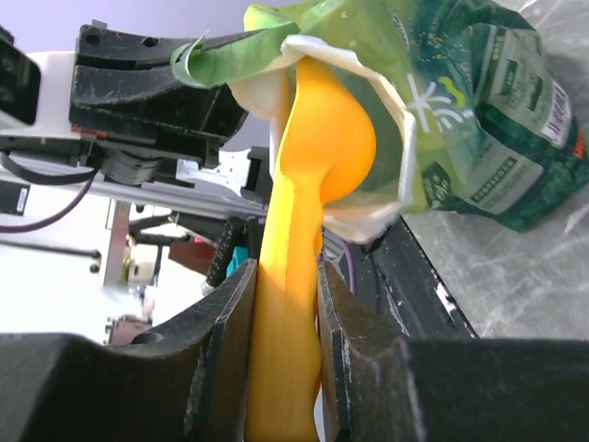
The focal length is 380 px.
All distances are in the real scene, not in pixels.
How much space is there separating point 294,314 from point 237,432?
0.04 meters

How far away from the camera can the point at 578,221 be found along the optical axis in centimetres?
24.0

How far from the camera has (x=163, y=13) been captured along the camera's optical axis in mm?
599

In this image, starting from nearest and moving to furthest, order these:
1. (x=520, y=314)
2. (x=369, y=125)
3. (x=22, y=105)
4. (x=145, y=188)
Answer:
(x=369, y=125), (x=22, y=105), (x=520, y=314), (x=145, y=188)

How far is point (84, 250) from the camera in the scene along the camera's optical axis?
3066 mm

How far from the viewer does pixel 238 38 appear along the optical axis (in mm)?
203

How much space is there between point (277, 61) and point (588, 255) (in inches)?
8.72

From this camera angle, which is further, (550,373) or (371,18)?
(371,18)

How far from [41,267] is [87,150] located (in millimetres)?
3175

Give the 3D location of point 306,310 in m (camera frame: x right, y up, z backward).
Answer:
(0.004, -0.029, -0.123)

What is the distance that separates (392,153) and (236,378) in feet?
0.50

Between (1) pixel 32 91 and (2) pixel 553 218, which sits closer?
(1) pixel 32 91

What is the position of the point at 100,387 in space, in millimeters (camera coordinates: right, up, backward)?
(-20, -17, -39)

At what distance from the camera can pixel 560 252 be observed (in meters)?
0.25

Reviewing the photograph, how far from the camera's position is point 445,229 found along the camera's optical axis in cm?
35.3

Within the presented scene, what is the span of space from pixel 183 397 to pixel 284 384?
0.06 m

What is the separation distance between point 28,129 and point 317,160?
0.18m

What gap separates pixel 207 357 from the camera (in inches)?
2.67

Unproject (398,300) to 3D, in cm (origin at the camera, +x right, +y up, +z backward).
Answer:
(10.9, -8.3, -39.3)

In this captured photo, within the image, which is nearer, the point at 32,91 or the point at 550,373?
the point at 550,373

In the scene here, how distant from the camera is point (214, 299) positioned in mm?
101

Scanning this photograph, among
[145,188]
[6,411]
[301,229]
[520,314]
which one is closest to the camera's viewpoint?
[6,411]

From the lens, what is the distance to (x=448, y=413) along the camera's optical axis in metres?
0.03
